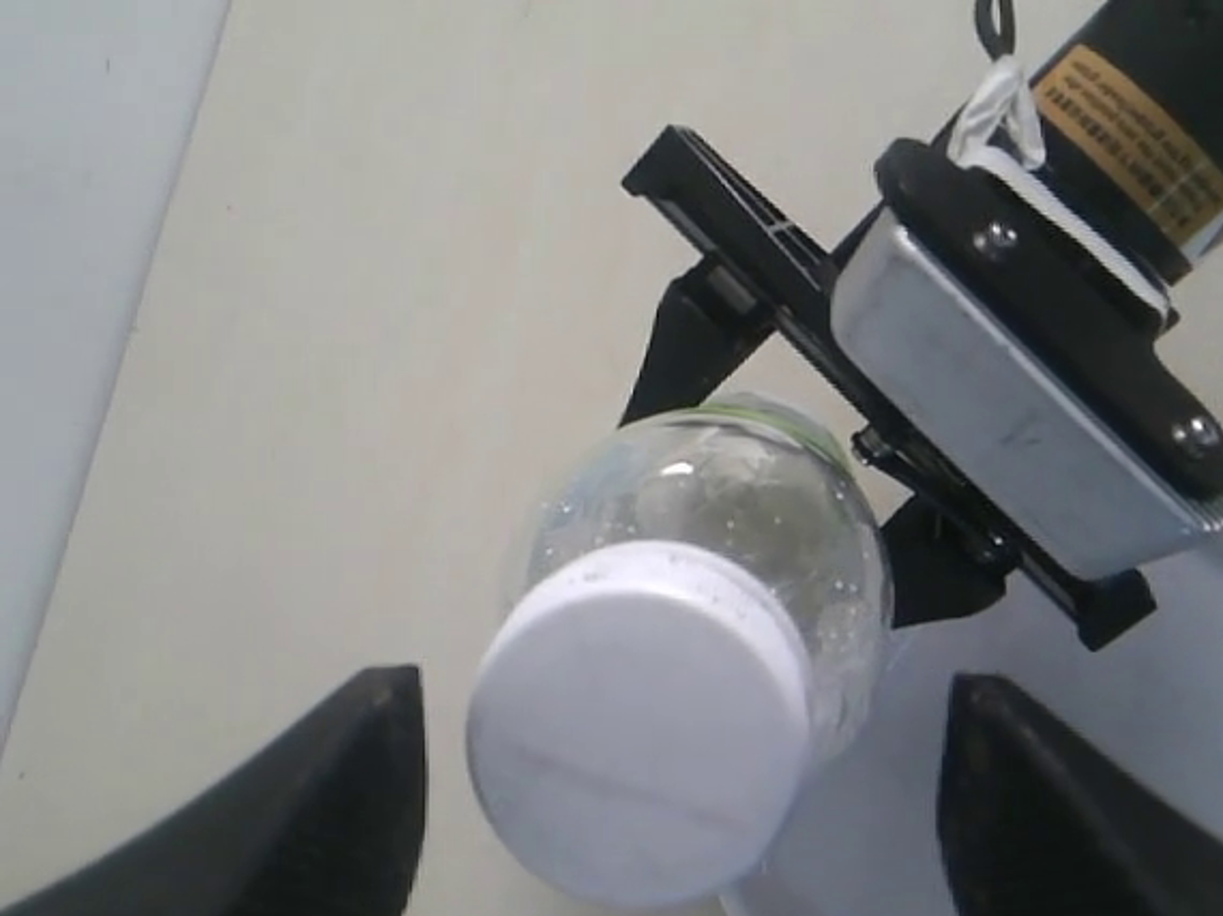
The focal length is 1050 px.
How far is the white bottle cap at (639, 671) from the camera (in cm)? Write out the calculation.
True size ≈ 3.5 cm
Opposite edges: (639, 543), (639, 906)
Size in pixels = 906 − 543 = 363 px
Distance = focal length × true size ÷ size in pixels = 1050 × 3.5 ÷ 363 = 10.1 cm
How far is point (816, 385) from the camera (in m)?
0.355
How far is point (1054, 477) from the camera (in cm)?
15.9
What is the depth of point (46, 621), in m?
0.430
